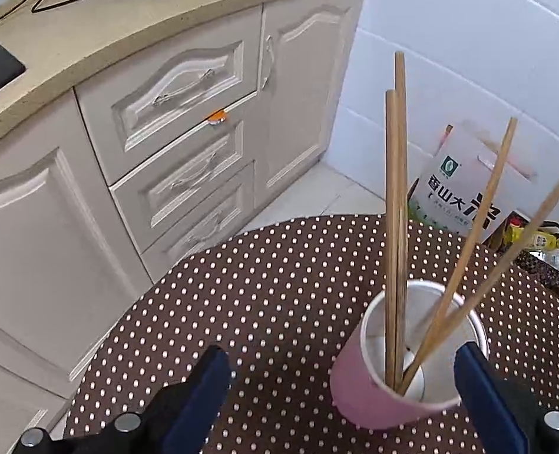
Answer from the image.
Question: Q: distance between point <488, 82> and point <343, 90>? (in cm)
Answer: 47.7 cm.

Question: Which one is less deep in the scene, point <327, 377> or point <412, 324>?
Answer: Point <412, 324>.

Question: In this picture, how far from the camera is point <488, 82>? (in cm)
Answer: 77.2 cm.

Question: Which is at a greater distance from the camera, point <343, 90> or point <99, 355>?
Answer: Point <343, 90>.

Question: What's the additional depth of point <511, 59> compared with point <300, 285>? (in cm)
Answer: 37.1 cm.

